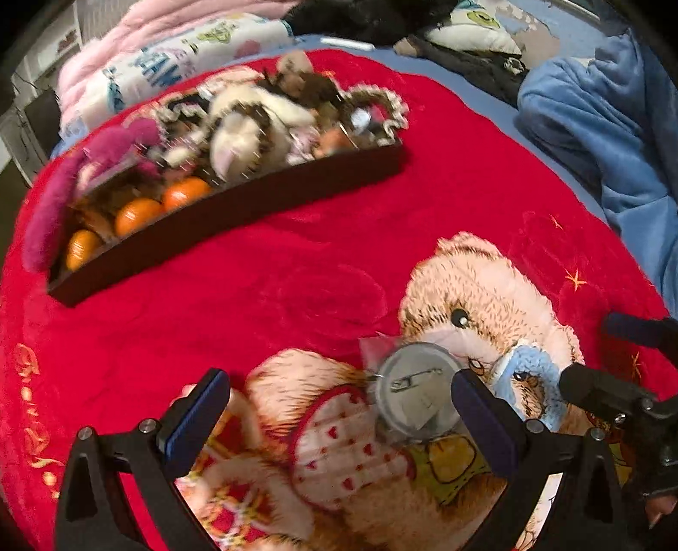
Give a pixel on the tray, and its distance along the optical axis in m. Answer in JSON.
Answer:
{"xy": [237, 213], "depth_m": 0.169}

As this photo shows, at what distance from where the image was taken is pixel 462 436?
10.6 centimetres

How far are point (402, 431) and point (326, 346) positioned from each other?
5.8 centimetres

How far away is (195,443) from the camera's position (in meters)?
0.066

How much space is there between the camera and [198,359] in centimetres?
12.4

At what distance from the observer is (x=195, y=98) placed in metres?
0.183

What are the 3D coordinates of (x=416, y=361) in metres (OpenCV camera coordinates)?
(0.040, 0.045, 0.128)

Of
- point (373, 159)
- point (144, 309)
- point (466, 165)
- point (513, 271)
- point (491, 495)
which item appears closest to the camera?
point (491, 495)

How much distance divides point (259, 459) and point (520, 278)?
7.81 inches

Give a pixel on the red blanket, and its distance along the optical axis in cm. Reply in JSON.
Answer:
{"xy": [297, 264], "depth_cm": 16.2}

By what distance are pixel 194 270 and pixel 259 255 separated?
0.047 m

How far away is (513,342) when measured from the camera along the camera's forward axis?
132 mm

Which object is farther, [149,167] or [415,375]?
[149,167]

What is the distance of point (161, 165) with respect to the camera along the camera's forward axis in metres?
0.160

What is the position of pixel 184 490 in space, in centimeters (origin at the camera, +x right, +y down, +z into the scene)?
(-8.0, 10.8, 8.2)

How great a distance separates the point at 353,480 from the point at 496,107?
0.629m

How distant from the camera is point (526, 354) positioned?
117mm

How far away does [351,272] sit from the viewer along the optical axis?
160 mm

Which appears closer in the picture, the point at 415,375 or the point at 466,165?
the point at 415,375
